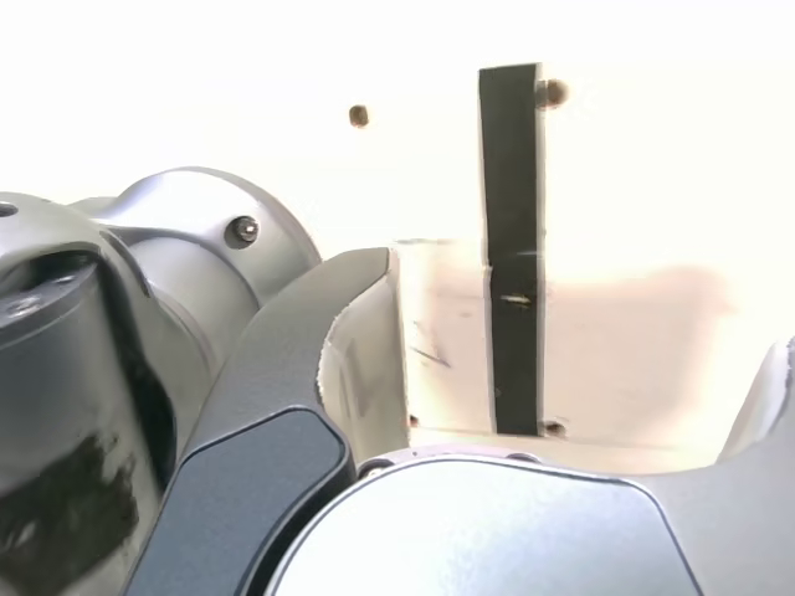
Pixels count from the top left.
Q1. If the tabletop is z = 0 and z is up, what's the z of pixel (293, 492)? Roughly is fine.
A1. It's 130 millimeters up.

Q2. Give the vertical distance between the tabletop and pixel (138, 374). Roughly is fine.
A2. Its height is 83 millimeters.

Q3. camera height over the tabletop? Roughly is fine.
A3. The camera is at 170 millimeters.

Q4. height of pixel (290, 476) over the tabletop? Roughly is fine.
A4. It's 128 millimeters up.

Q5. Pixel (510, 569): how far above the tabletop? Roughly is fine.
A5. Its height is 137 millimeters.

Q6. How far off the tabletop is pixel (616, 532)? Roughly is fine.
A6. It's 131 millimeters up.

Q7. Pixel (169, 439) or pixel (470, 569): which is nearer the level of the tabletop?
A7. Pixel (169, 439) is lower.

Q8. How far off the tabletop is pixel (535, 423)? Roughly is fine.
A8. Its height is 0 millimeters.

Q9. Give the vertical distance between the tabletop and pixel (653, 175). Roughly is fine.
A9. Its height is 0 millimeters.

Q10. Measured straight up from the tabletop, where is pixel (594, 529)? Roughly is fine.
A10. It's 131 millimeters up.

